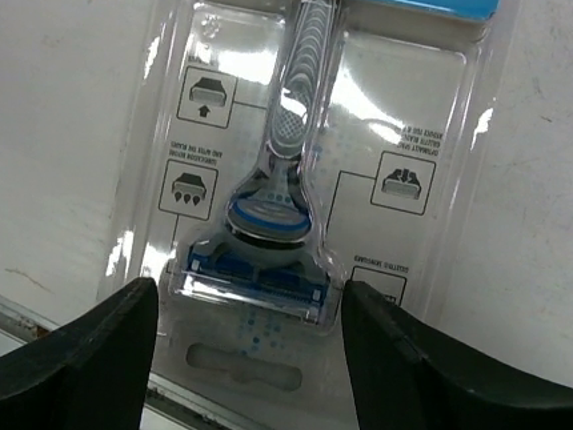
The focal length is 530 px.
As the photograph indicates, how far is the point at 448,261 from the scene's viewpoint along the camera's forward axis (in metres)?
0.159

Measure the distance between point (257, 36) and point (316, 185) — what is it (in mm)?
48

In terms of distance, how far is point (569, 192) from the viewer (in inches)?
6.16

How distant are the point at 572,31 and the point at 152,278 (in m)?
0.139

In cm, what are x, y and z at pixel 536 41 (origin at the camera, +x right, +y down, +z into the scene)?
(7.1, -4.9, 15.3)

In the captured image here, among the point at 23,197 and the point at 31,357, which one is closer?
the point at 31,357

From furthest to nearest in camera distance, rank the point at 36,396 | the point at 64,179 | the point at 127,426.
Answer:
1. the point at 64,179
2. the point at 127,426
3. the point at 36,396

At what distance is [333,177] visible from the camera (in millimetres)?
158

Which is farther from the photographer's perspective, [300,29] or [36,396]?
[300,29]

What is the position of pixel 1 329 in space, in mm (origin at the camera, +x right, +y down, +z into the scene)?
(-96, 39, 171)

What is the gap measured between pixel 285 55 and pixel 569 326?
11.6cm

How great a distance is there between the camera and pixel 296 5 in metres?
0.142

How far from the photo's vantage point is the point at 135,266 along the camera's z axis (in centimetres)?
16.3

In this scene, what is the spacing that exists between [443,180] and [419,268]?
2.7 cm

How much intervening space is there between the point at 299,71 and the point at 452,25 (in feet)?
0.136

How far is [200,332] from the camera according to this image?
0.164 metres

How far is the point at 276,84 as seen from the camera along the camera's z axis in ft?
0.512

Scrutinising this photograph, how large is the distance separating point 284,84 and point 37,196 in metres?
0.086

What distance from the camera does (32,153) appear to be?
0.161 meters

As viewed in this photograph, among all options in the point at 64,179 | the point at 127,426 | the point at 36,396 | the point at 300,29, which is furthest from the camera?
the point at 64,179

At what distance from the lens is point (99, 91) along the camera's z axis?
0.158 metres

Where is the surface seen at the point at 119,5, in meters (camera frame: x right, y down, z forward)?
(-0.051, -0.064, 0.156)

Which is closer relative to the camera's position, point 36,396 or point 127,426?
point 36,396
